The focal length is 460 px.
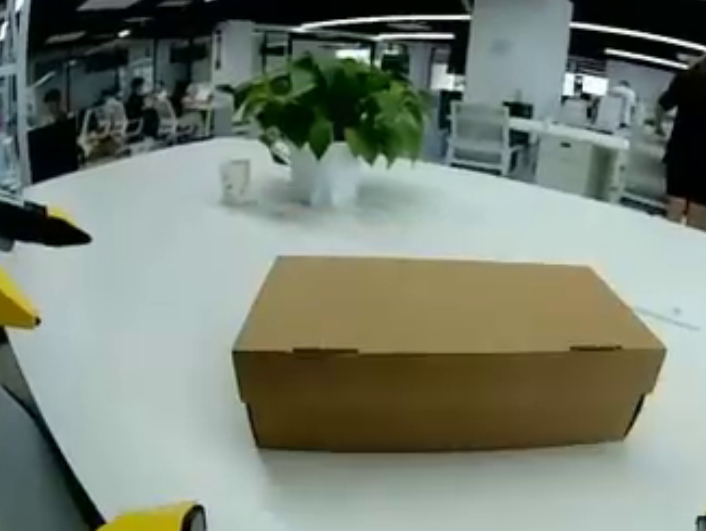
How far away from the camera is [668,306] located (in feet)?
1.690

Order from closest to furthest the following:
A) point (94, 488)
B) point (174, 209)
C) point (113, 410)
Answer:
point (94, 488) → point (113, 410) → point (174, 209)

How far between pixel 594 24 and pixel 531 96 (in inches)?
63.13

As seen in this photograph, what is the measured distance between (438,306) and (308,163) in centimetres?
60.7

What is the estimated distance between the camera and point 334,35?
19.155 feet

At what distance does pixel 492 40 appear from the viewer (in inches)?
199.64

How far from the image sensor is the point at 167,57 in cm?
572.6

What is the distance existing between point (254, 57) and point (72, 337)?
6426mm

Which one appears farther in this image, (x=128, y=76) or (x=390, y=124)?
(x=128, y=76)

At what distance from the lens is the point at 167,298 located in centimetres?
54.3

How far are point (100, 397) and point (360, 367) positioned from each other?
26.2 cm

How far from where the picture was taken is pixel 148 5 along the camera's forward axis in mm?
5251

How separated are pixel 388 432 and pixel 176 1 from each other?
6839 mm

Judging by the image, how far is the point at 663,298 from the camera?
0.540m

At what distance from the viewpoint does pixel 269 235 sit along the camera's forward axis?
747 mm

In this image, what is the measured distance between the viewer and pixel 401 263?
0.402 m

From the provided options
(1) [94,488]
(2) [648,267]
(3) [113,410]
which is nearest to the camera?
(1) [94,488]

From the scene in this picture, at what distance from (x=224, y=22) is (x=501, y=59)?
3895 millimetres

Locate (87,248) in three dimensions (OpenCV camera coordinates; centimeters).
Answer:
(-47.9, -3.9, 72.2)

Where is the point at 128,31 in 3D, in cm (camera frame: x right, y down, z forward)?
(-331.4, -327.2, 531.2)

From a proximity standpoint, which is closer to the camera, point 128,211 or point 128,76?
point 128,211

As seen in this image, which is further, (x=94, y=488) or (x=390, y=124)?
(x=390, y=124)

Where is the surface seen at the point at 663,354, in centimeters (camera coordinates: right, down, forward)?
(21.7, 6.1, 26.4)
